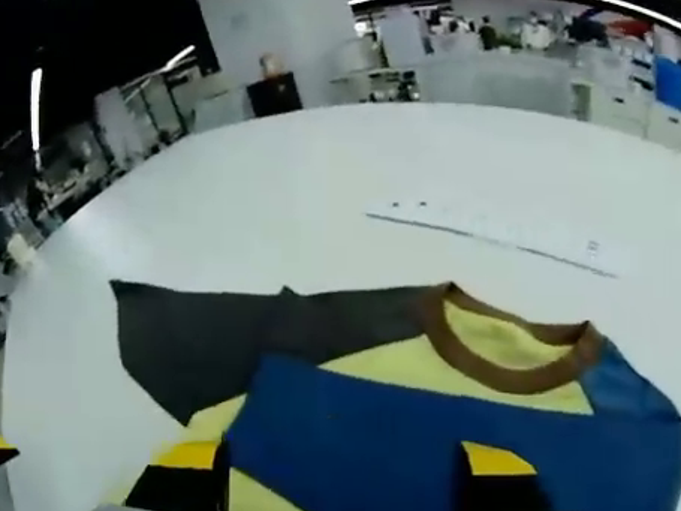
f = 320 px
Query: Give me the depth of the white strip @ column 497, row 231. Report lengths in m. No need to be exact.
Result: 0.30 m
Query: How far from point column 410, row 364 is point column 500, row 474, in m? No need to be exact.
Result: 0.13 m
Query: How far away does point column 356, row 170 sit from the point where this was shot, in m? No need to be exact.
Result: 0.49 m
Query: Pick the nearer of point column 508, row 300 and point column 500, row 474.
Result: Point column 500, row 474
